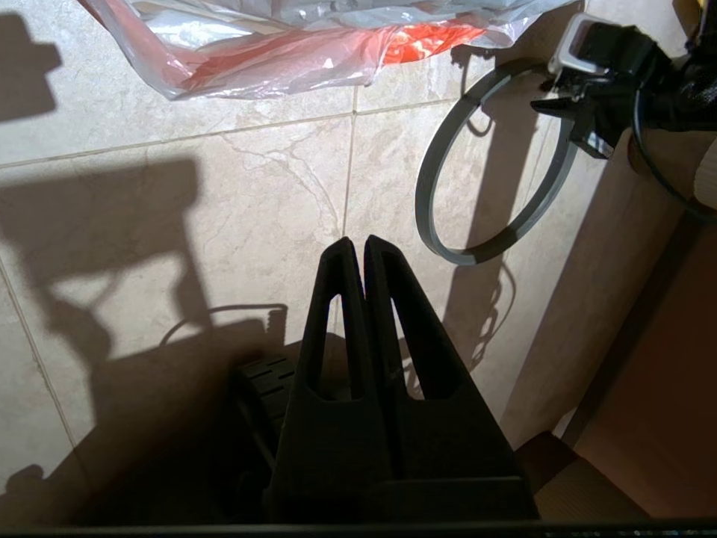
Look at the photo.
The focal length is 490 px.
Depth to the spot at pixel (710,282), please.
I'd say 102.8cm.
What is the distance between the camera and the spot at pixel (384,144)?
The spot at pixel (384,144) sits about 49.0cm away.
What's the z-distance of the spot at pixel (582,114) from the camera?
Looks like 44.8cm.
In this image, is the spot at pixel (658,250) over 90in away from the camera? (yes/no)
No.
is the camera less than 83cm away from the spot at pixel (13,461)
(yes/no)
Yes.
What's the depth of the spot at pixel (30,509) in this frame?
It's about 46.8cm away.
